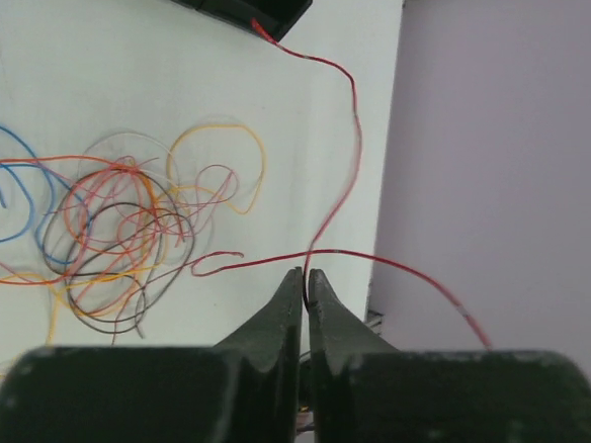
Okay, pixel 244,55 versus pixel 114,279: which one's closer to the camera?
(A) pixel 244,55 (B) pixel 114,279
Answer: B
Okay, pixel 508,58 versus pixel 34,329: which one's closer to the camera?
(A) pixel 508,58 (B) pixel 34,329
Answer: B
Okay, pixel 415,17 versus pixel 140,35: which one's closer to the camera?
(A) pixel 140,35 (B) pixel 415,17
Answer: A
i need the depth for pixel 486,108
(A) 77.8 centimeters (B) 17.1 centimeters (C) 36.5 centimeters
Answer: A
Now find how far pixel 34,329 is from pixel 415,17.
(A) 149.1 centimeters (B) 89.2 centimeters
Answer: B
